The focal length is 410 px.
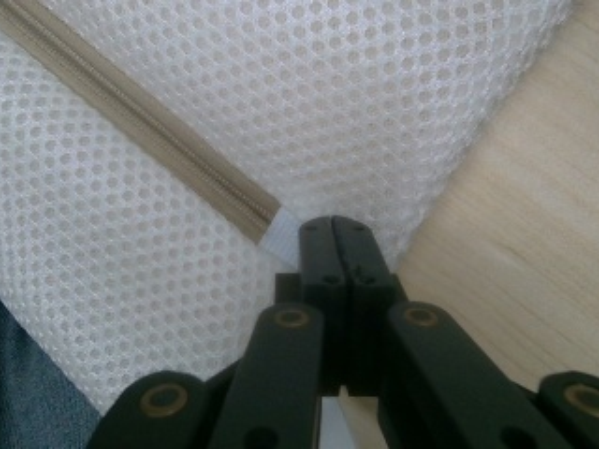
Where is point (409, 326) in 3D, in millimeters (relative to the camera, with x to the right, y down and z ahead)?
(17, 16, 62)

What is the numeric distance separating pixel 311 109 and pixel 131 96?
52mm

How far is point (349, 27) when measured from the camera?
0.329 ft

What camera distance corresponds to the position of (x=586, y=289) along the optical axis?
104mm

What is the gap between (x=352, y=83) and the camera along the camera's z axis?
0.100 m

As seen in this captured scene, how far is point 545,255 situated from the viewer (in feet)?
0.344

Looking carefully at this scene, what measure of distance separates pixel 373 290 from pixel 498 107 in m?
0.067

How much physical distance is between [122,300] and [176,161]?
0.126 feet

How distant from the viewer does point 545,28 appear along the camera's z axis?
0.098 meters

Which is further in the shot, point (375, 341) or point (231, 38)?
point (231, 38)

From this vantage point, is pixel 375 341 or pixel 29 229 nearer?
pixel 375 341

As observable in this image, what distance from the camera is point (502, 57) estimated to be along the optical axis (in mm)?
100

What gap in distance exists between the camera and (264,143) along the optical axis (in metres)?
0.097

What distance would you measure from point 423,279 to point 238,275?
0.168 ft

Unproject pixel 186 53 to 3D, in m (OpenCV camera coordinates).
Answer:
(-0.030, -0.045, 0.107)

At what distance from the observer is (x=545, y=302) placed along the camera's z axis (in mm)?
106

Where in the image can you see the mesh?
(319, 85)
